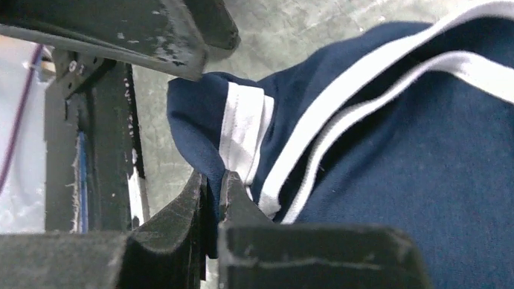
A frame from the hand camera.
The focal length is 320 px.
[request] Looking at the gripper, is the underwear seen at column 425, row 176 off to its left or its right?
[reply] I'm going with right.
